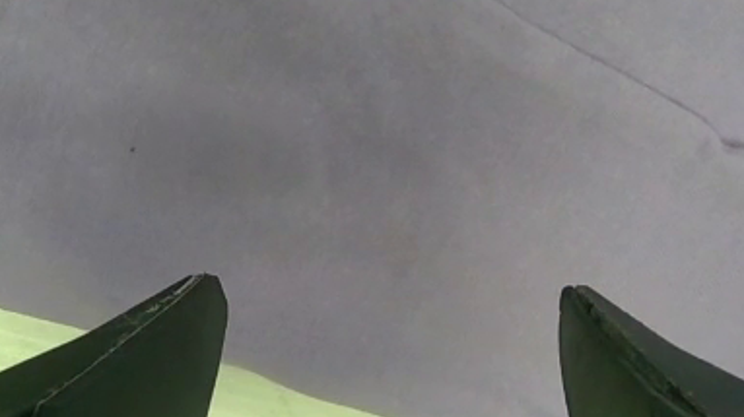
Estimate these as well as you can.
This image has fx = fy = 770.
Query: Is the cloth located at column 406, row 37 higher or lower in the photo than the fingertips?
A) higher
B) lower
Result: A) higher
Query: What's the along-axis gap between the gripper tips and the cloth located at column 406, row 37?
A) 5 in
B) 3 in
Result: B) 3 in
